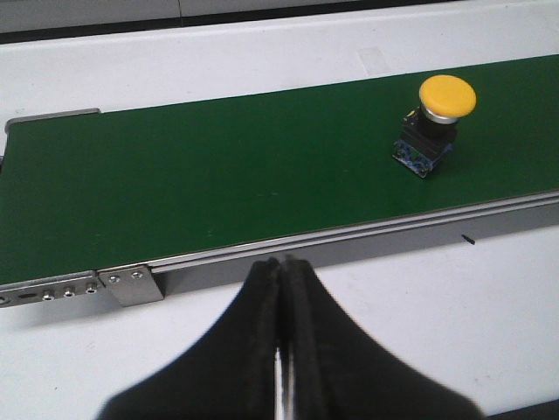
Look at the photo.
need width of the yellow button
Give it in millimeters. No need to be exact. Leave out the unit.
37

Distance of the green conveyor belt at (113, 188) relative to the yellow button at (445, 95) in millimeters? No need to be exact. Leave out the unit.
255

